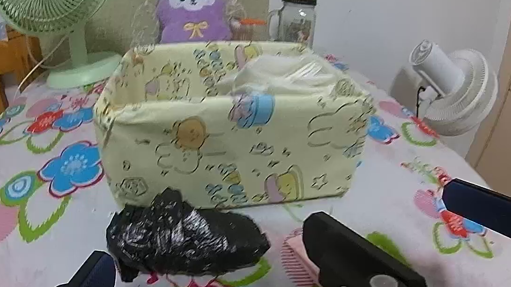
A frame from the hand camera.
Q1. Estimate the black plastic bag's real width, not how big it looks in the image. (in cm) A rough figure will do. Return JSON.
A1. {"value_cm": 5}

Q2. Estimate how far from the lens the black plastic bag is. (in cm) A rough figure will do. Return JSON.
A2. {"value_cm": 17}

